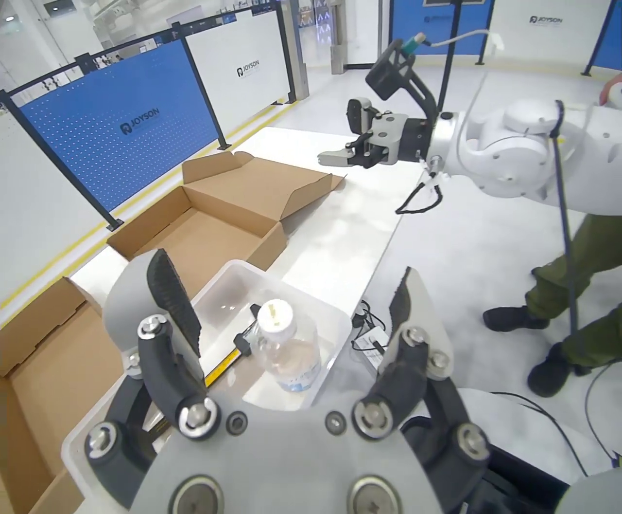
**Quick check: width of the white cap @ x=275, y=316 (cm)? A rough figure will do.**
Width-wise, the white cap @ x=275, y=316 comes in at 3 centimeters.

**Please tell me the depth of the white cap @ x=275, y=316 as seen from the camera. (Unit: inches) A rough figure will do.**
Along the camera's viewing axis, the white cap @ x=275, y=316 is 7 inches out.

